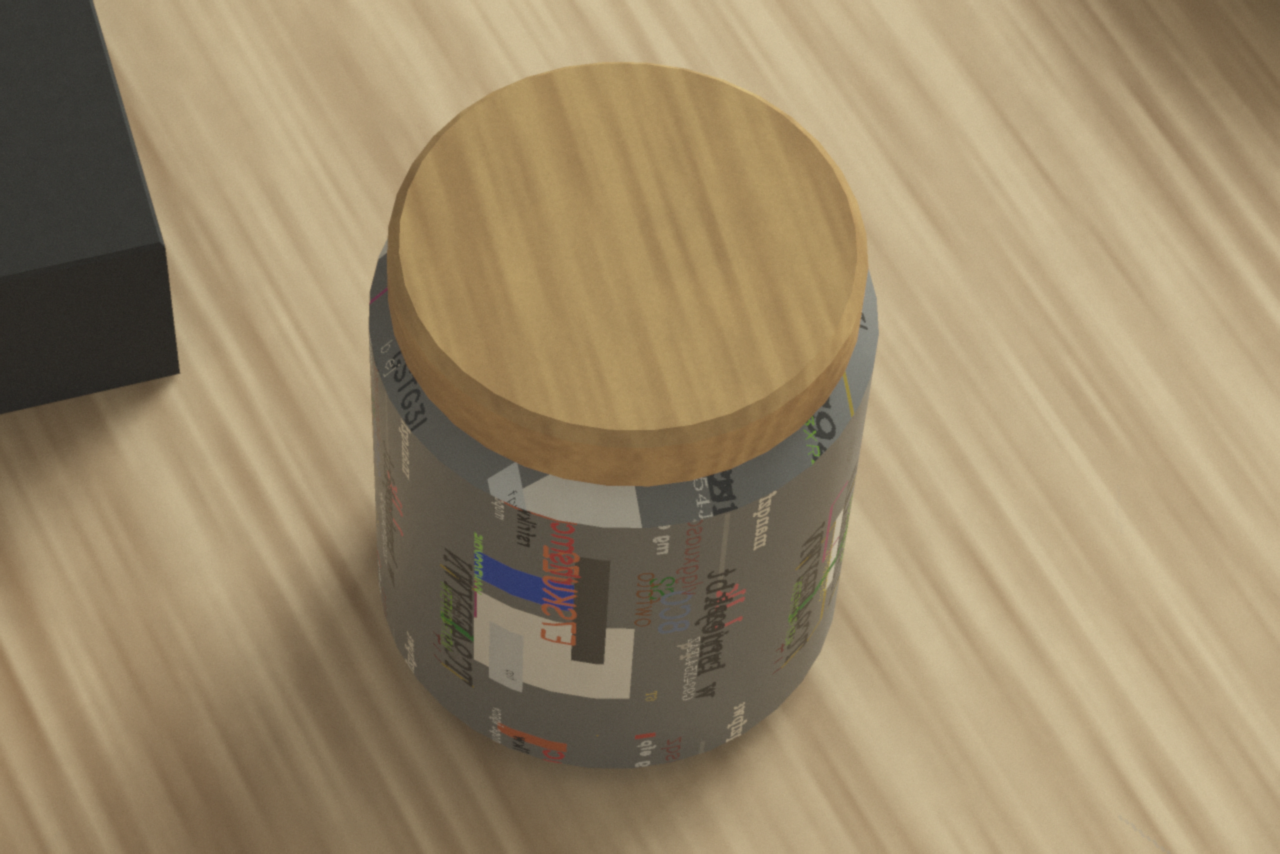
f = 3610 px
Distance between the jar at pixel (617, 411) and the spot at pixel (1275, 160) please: 22.1 cm
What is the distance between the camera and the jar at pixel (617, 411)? 56.6 cm
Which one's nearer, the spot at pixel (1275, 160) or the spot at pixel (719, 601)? the spot at pixel (719, 601)
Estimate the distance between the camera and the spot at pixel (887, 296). 71.2 cm
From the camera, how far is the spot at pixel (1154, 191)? 72.9 cm
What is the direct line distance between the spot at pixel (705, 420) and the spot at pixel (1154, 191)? 19.5 cm
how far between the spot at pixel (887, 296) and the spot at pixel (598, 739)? 12.5 cm
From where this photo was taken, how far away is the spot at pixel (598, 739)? 63.5 cm
